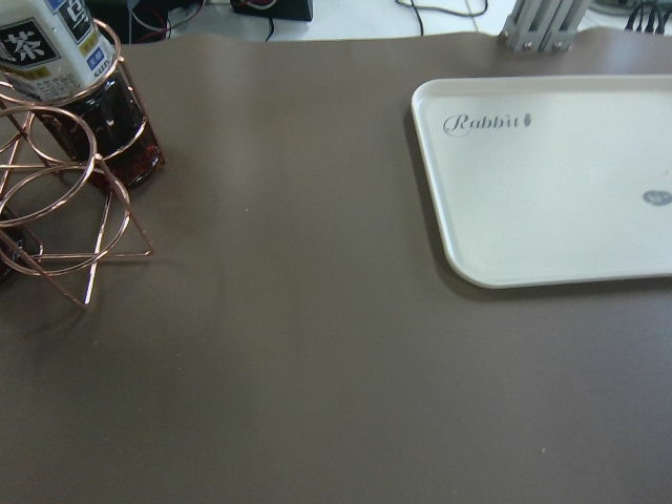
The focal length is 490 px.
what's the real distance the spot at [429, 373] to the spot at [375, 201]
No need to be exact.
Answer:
144 mm.
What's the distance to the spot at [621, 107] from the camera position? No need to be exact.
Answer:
455 mm.
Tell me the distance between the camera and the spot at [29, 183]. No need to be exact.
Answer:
393 mm.
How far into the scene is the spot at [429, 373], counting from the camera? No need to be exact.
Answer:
336 mm.
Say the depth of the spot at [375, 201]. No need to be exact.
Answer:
399 mm.
